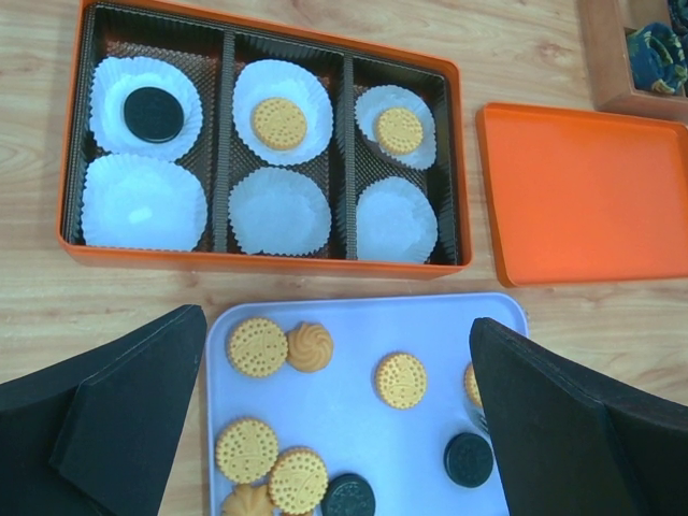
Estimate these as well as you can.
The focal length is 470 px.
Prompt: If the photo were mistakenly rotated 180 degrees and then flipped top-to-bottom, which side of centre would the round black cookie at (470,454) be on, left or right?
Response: left

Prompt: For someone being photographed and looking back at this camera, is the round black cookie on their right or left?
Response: left

